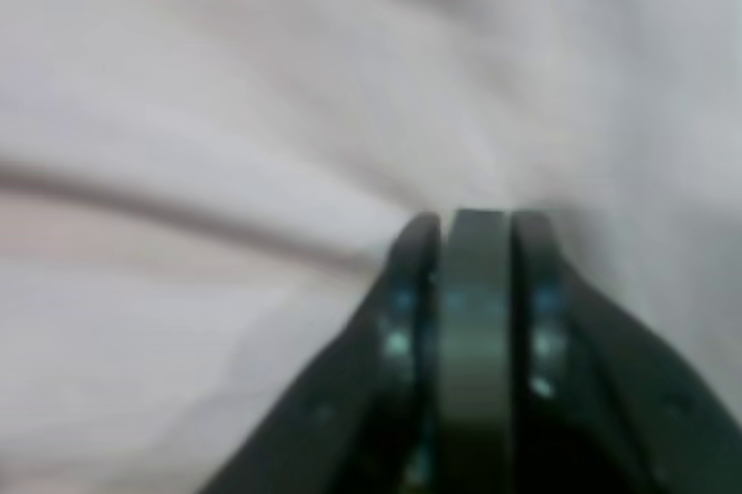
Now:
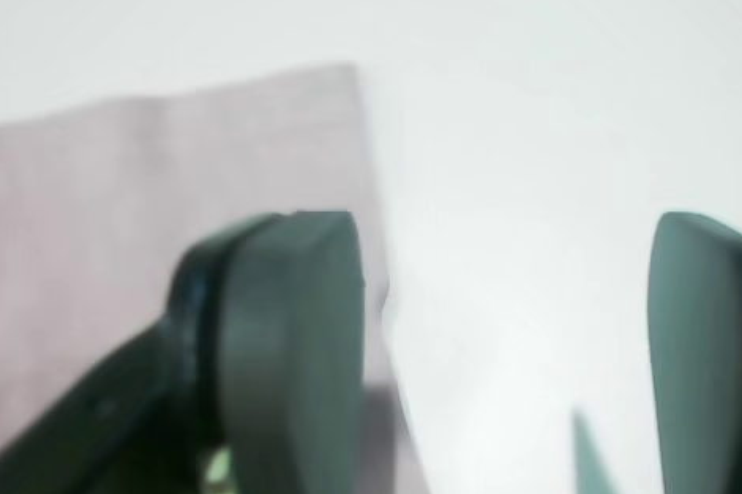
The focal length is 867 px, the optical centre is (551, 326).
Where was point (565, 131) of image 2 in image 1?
out of view
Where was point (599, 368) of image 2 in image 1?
out of view
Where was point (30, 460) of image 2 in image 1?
on the gripper
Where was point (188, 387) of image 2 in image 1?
on the gripper
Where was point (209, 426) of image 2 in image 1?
on the gripper
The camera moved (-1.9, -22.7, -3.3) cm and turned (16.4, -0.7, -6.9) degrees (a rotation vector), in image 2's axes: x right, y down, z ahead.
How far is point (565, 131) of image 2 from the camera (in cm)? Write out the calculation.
Same point in image 1: out of view, so can't triangulate
Depth ≈ 22.4 cm
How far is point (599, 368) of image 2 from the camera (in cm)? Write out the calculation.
Same point in image 1: out of view, so can't triangulate
Depth ≈ 21.2 cm
